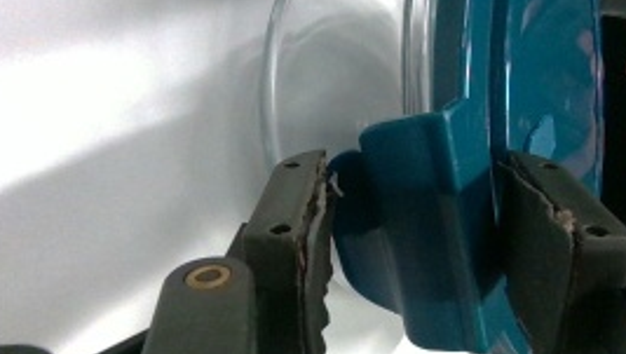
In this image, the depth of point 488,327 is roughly 97 millimeters.
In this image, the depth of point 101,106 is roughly 133 millimeters.
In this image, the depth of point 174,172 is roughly 143 millimeters.
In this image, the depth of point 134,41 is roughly 143 millimeters.
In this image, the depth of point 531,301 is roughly 82 millimeters.
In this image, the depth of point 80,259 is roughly 121 millimeters.
